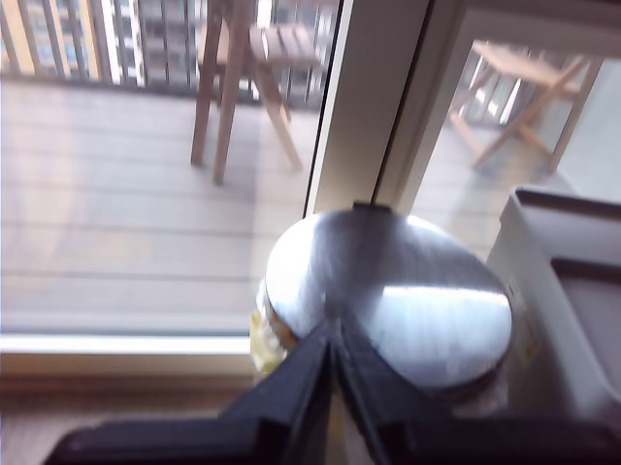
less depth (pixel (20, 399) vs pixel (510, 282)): pixel (510, 282)
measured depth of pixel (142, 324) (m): 1.01
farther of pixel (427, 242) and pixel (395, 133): pixel (395, 133)
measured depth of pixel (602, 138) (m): 0.79
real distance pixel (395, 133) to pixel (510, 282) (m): 0.29
